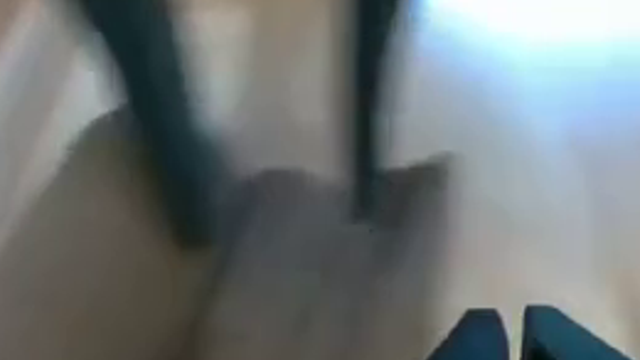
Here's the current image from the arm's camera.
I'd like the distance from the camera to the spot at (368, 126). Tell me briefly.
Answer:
17.8cm.
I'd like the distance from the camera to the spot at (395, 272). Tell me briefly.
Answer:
18.7cm.
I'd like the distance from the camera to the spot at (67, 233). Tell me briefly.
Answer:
21.6cm.
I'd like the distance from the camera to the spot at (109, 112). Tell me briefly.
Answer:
25.1cm.
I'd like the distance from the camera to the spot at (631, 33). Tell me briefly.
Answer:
23.8cm.
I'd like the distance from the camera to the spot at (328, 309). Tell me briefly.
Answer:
18.3cm.
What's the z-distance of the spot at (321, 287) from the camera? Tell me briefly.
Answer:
Around 18.8cm.
